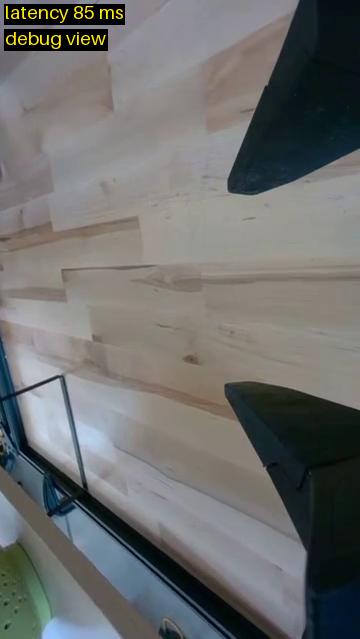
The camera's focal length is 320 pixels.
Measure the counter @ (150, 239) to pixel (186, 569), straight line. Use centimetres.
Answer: About 37.4 cm, straight-line.
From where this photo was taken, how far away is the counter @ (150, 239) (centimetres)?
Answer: It's about 27.2 cm away.
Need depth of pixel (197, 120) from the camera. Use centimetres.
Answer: It's 21.3 cm away.
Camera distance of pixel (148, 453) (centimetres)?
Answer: 36.0 cm, roughly.
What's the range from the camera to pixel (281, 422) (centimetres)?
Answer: Maybe 7.6 cm.
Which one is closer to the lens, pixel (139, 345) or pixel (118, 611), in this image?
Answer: pixel (118, 611)
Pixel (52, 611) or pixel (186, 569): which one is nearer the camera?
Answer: Looks like pixel (52, 611).
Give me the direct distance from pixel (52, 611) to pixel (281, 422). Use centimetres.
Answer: approx 27.3 cm
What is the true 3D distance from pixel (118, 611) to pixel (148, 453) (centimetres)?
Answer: Just about 19.5 cm.
